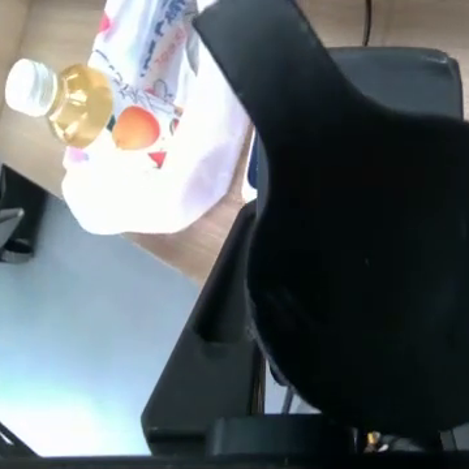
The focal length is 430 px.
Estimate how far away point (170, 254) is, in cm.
44.3
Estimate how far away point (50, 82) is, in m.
0.318
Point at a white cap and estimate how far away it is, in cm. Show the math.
Pixel: (31, 77)
Edge pixels: (6, 79), (55, 95)
Apparent size = √((55 − 6)² + (95 − 79)²) = 52 px
Real size ≈ 3.7 cm
Distance from the camera = focal length × real size / apparent size = 430 × 3.7 / 52 = 30.6 cm
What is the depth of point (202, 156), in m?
0.375
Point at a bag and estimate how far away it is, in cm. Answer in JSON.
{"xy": [179, 64], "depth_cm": 47.2}
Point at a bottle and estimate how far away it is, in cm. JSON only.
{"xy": [112, 121], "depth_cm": 34.8}
